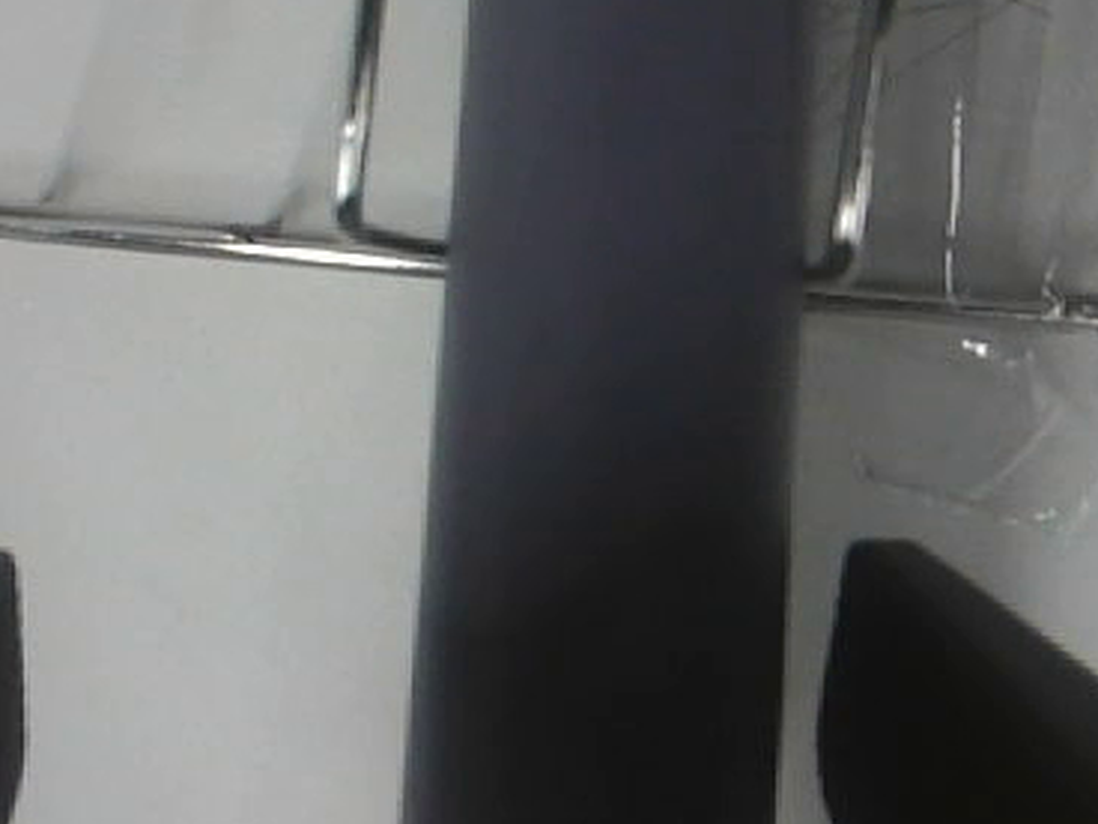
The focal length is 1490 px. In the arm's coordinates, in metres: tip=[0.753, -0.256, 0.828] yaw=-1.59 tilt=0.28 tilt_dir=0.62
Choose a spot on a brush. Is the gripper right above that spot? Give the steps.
Brush: at (631, 198)
Spot straight below the gripper: (520, 391)
Offset right in the image ≈ 0.015 m
Offset up in the image ≈ 0.037 m
Image right, in the arm's axes = (cos(yaw), sin(yaw)) = (cos(-1.59), sin(-1.59)) = (-0.019, -1.000)
Image up, in the arm's axes = (-sin(yaw), cos(yaw)) = (1.000, -0.019)
Move = offset right · image right + offset up · image up = 0.015 · (-0.019, -1.000) + 0.037 · (1.000, -0.019) = (0.037, -0.016) m
New position = tip + move = (0.753, -0.256) + (0.037, -0.016) = (0.790, -0.272) m
Distance to move = √(0.037² + (-0.016)²) = 0.040 m
Lined up (within 0.02 m)? 0.040 ≥ 0.02, so no
